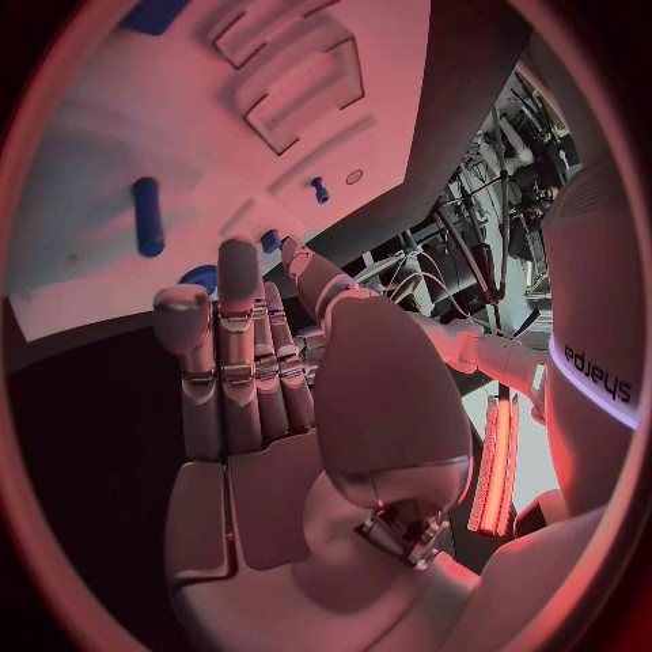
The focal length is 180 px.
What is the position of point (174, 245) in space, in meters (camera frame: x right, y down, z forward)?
(-0.141, -0.062, 0.136)

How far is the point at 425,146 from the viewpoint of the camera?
177mm

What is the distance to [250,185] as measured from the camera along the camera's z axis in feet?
0.44

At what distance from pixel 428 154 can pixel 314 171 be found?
192 millimetres

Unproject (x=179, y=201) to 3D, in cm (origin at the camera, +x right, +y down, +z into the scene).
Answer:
(-10.8, -7.6, 10.3)

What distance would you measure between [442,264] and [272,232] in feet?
5.32

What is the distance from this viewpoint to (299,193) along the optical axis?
6.73 inches

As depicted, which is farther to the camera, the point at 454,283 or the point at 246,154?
the point at 454,283

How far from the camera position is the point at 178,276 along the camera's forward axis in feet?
0.59

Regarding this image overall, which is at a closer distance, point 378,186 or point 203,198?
point 203,198

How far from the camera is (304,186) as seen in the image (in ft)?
0.54

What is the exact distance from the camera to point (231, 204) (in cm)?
14.1

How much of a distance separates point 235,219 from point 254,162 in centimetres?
6.0

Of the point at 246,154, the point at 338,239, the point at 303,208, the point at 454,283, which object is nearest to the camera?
the point at 246,154

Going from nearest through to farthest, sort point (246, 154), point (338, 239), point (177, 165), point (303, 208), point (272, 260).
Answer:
1. point (177, 165)
2. point (246, 154)
3. point (303, 208)
4. point (272, 260)
5. point (338, 239)

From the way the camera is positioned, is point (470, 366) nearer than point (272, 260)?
No

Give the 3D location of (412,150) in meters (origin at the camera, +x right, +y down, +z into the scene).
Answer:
(0.120, -0.185, 0.180)

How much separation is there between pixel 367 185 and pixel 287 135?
0.17m

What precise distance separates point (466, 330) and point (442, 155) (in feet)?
1.20

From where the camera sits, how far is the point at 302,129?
0.09 metres

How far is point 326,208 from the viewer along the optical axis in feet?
0.75

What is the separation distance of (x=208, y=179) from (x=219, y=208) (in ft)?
0.11

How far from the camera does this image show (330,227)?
31.4cm
